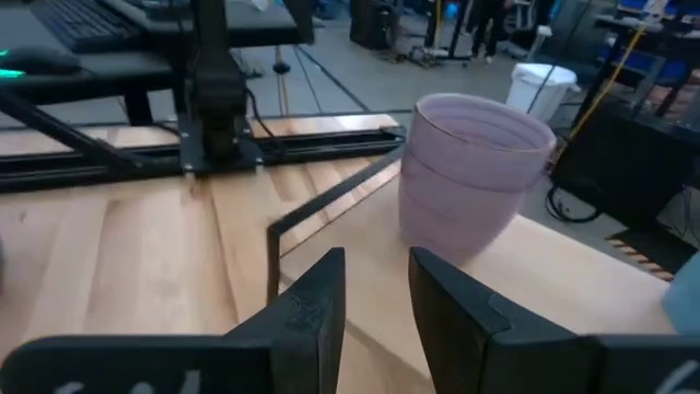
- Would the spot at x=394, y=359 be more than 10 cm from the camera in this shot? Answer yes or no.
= yes
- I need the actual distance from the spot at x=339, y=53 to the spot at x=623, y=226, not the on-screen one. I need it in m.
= 3.644
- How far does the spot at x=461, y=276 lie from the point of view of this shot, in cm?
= 8.3
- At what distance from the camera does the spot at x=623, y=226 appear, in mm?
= 2133
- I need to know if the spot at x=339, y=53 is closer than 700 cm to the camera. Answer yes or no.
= yes
